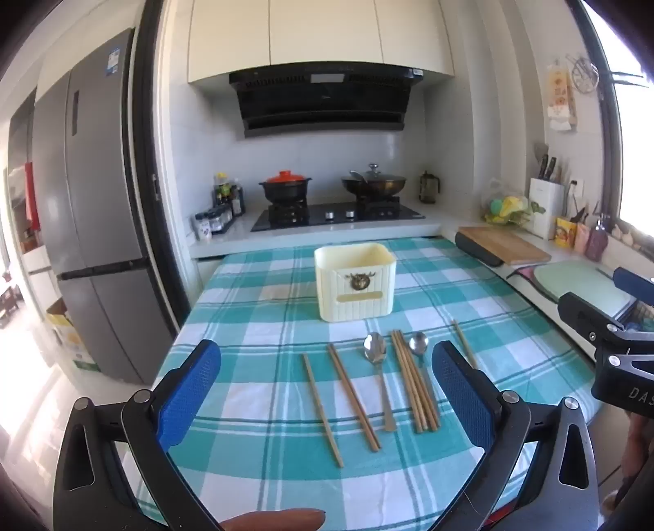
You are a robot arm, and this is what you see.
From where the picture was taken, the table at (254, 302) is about 61.3 centimeters away.
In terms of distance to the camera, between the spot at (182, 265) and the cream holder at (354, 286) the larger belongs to the spot at (182, 265).
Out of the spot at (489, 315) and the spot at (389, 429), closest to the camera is the spot at (389, 429).
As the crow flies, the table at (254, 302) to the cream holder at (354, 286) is 27.1 centimeters.
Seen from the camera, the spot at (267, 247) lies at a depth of 92.4 centimeters.
